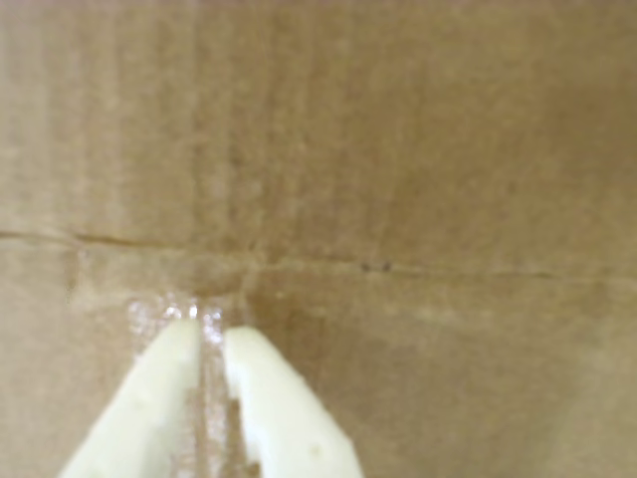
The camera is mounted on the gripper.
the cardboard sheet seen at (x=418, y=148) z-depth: 3in
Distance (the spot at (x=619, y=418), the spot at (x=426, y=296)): 1in
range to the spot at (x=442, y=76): 3in
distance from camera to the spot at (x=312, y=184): 3in
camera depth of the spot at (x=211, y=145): 3in
